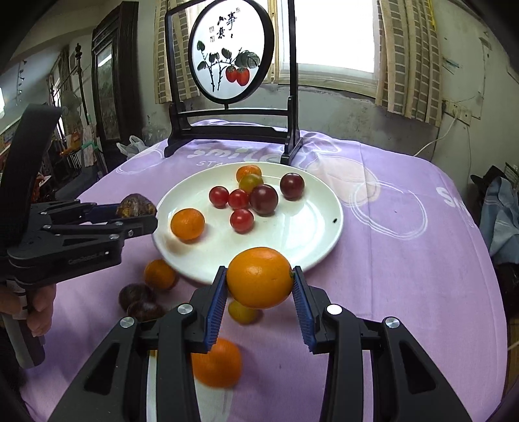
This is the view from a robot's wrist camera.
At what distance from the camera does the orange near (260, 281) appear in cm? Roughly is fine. About 10 cm from the camera.
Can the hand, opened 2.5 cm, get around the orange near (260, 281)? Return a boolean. False
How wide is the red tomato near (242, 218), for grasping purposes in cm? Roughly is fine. I'd put it at 3 cm.
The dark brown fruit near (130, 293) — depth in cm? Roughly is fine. 17 cm from the camera.
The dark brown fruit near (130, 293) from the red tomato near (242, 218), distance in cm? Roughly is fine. I get 16 cm.
